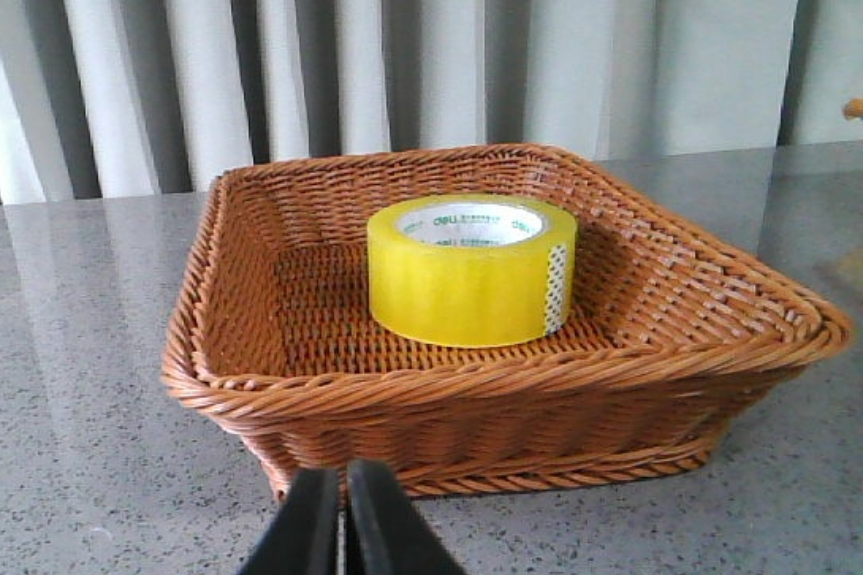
<question>Is the tape @ (467,268)'s width under 20 cm?</question>
<answer>Yes</answer>
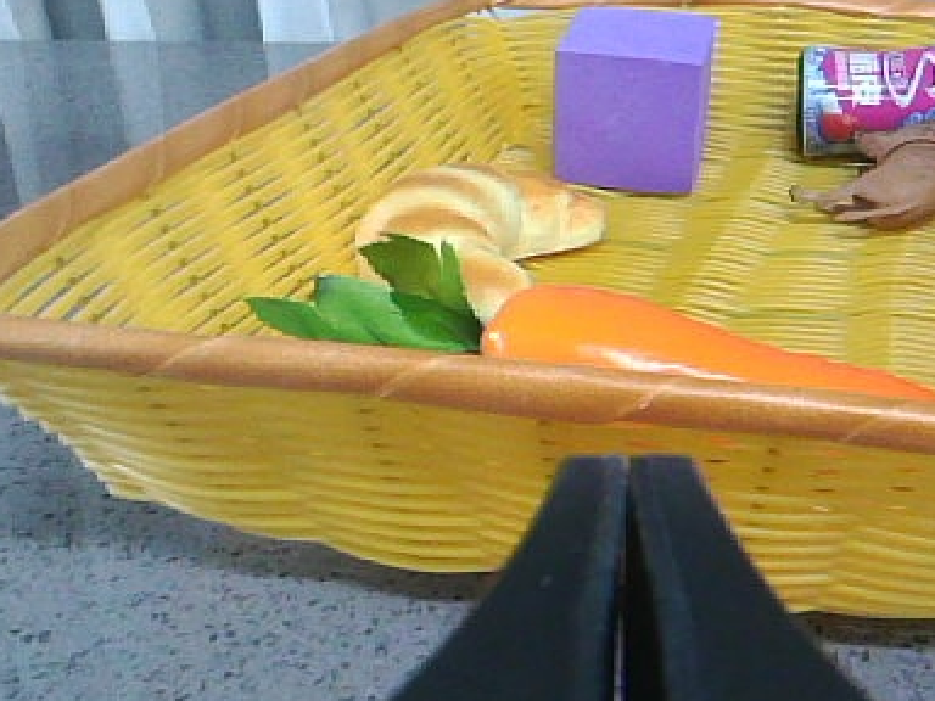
<question>Is the purple block @ (629,115)'s width under 10 cm?</question>
<answer>Yes</answer>
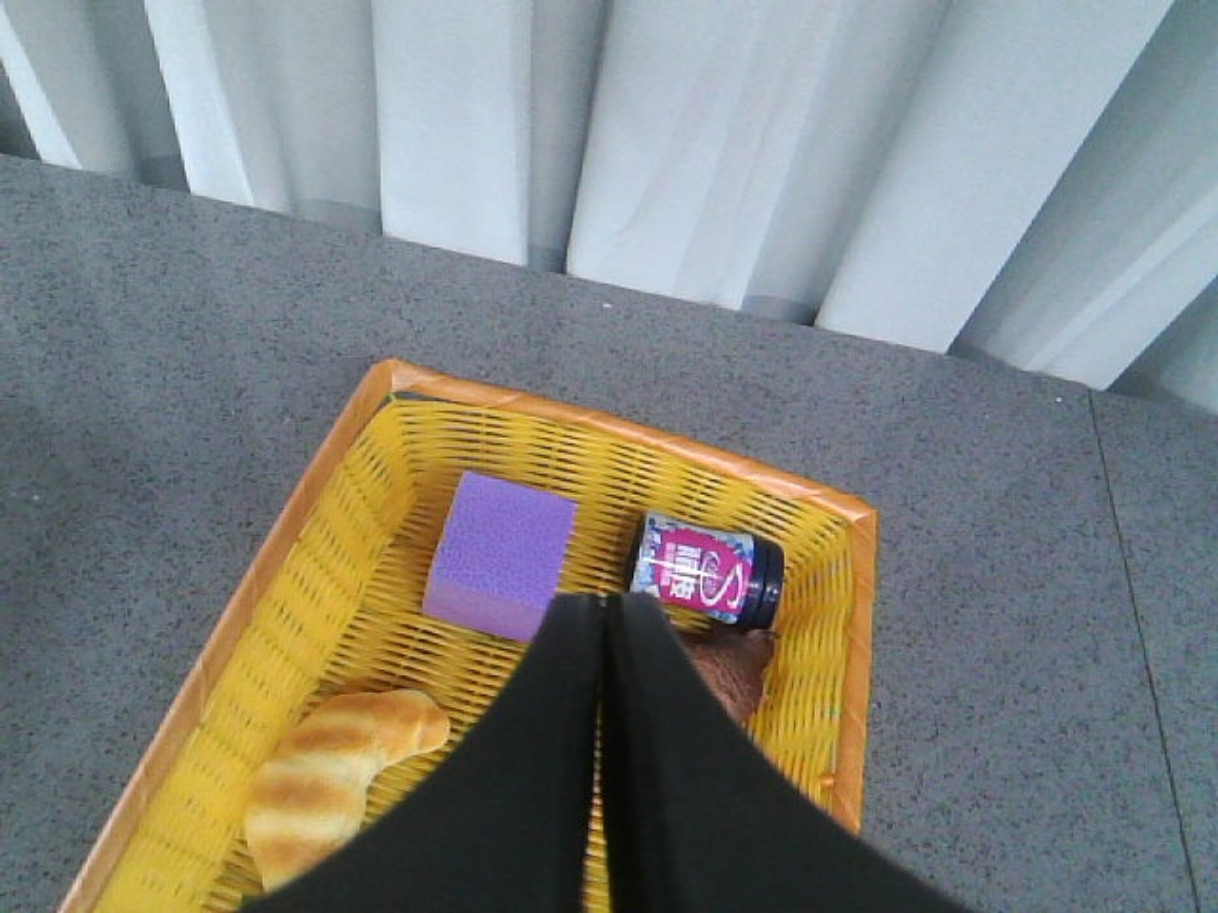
<question>Is the jar @ (716,571)'s width under 2 cm?</question>
<answer>No</answer>
